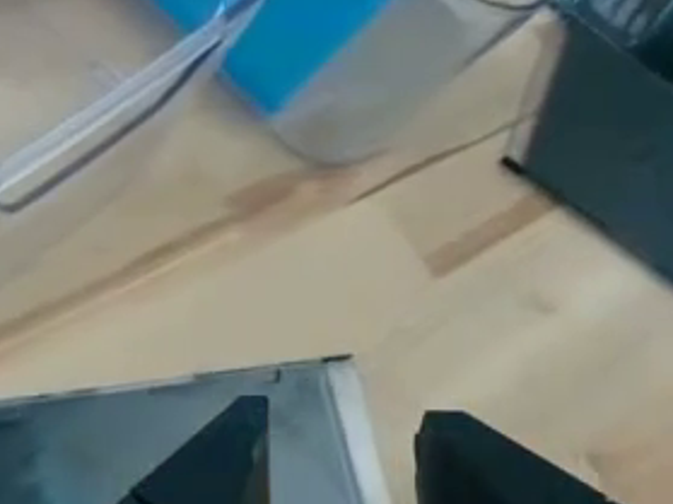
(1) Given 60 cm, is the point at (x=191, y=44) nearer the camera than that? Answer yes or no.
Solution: Yes
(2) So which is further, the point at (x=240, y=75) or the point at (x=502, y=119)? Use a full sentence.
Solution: Between the point at (x=240, y=75) and the point at (x=502, y=119), the more distant from the lens is the point at (x=502, y=119).
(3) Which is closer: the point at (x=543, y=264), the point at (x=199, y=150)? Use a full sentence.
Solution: Of the point at (x=543, y=264) and the point at (x=199, y=150), nearest the camera position is the point at (x=199, y=150).
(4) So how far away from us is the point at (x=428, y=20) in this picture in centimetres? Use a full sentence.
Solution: The estimated depth of the point at (x=428, y=20) from the camera is 41.6 cm.
